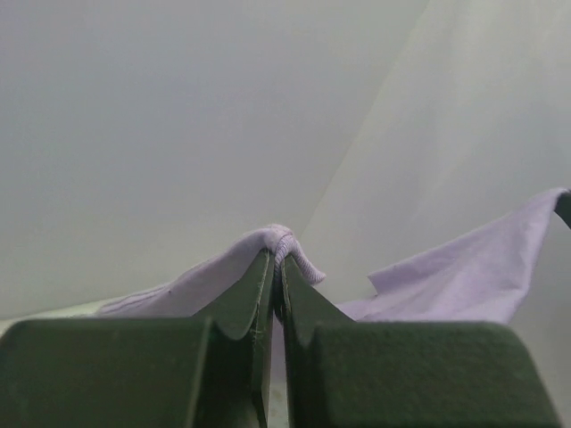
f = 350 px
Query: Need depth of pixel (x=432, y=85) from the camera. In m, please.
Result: 0.734 meters
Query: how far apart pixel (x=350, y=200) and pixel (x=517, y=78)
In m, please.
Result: 0.429 meters
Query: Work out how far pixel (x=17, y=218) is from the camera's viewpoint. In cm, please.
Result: 52.2 centimeters
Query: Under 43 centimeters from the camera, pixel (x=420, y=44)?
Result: nope
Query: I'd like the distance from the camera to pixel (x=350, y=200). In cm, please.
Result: 90.7 centimeters
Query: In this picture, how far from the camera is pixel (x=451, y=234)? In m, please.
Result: 0.720 meters
